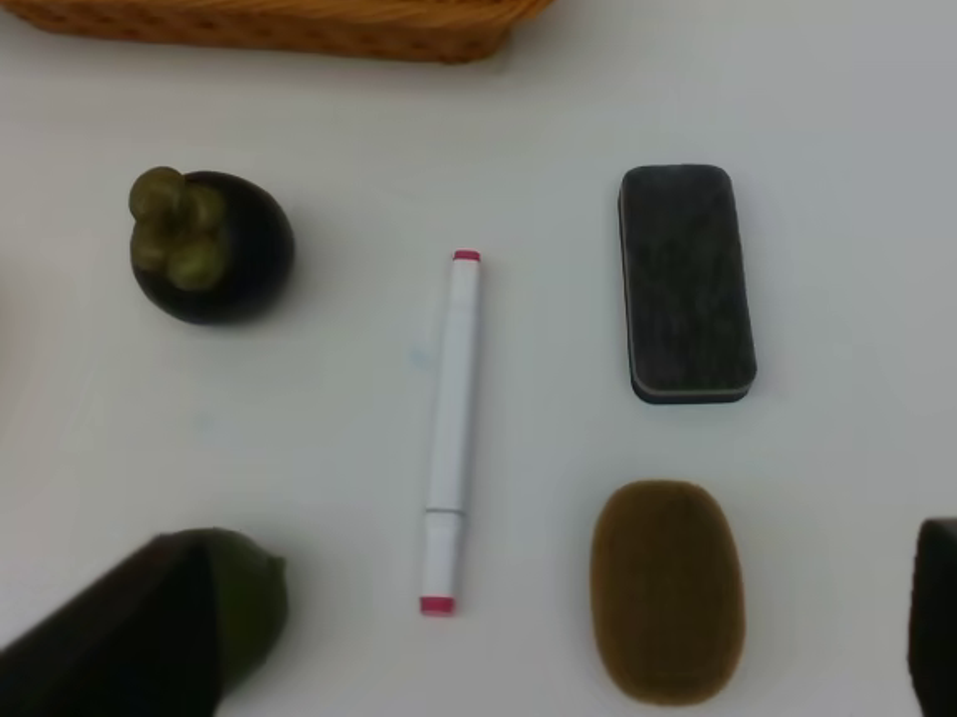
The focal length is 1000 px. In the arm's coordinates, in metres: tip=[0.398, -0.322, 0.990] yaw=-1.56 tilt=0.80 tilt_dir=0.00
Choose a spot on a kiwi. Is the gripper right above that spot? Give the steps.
Kiwi: at (666, 589)
Spot straight below the gripper: (532, 705)
Offset right in the image: about 0.045 m
Offset up in the image: about 0.035 m
Image right, in the arm's axes = (cos(yaw), sin(yaw)) = (cos(-1.56), sin(-1.56)) = (0.011, -1.000)
Image up, in the arm's axes = (-sin(yaw), cos(yaw)) = (1.000, 0.011)
Move = offset right * image right + offset up * image up = 0.045 * (0.011, -1.000) + 0.035 * (1.000, 0.011) = (0.035, -0.045) m
New position = tip + move = (0.398, -0.322) + (0.035, -0.045) = (0.433, -0.367) m
Distance to move = sqrt(0.035^2 + (-0.045)^2) = 0.057 m
Lined up (within 0.02 m)? 0.057 >= 0.02, so no
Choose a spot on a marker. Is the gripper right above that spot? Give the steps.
Marker: at (446, 426)
Spot straight below the gripper: (532, 705)
Offset right in the image: about -0.034 m
Offset up in the image: about 0.103 m
Image right, in the arm's axes = (cos(yaw), sin(yaw)) = (cos(-1.56), sin(-1.56)) = (0.011, -1.000)
Image up, in the arm's axes = (-sin(yaw), cos(yaw)) = (1.000, 0.011)
Move = offset right * image right + offset up * image up = -0.034 * (0.011, -1.000) + 0.103 * (1.000, 0.011) = (0.103, 0.035) m
New position = tip + move = (0.398, -0.322) + (0.103, 0.035) = (0.501, -0.287) m
Distance to move = sqrt(0.103^2 + 0.035^2) = 0.109 m
Lined up (within 0.02 m)? 0.109 >= 0.02, so no
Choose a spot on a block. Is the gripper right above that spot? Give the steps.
Block: at (683, 280)
Spot straight below the gripper: (532, 705)
Offset right in the image: about 0.064 m
Offset up in the image: about 0.166 m
Image right, in the arm's axes = (cos(yaw), sin(yaw)) = (cos(-1.56), sin(-1.56)) = (0.011, -1.000)
Image up, in the arm's axes = (-sin(yaw), cos(yaw)) = (1.000, 0.011)
Move = offset right * image right + offset up * image up = 0.064 * (0.011, -1.000) + 0.166 * (1.000, 0.011) = (0.167, -0.062) m
New position = tip + move = (0.398, -0.322) + (0.167, -0.062) = (0.565, -0.384) m
Distance to move = sqrt(0.167^2 + (-0.062)^2) = 0.178 m
Lined up (within 0.02 m)? 0.178 >= 0.02, so no
